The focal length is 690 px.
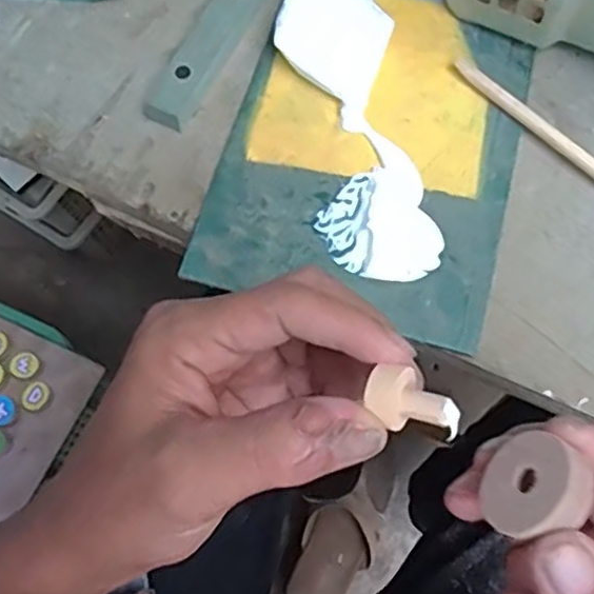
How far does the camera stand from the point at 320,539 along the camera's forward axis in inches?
38.28

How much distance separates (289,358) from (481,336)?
0.115 meters

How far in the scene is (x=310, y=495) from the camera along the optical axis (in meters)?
0.887

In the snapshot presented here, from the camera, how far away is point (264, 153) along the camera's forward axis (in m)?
0.355

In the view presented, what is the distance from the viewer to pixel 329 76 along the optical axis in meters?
0.362

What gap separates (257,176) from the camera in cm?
35.2

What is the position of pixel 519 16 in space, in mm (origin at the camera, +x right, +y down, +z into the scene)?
(117, -148, 356)

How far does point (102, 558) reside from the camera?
0.721 feet

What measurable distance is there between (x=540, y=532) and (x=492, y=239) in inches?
7.08

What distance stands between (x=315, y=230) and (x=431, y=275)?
0.199 ft

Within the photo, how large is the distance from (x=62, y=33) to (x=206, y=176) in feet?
0.409

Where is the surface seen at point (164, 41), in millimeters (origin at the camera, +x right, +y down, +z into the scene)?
(-74, -143, 381)

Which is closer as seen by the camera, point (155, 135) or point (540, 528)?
point (540, 528)

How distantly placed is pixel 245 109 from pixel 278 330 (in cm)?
19.2

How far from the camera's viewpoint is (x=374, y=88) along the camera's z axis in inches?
14.30

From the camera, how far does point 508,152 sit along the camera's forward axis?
13.96 inches

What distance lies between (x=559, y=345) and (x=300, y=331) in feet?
0.558

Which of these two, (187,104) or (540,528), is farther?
(187,104)

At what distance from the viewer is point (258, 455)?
0.640ft

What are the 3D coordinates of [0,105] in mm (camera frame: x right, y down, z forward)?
(-160, -103, 371)

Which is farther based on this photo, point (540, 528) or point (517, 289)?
point (517, 289)
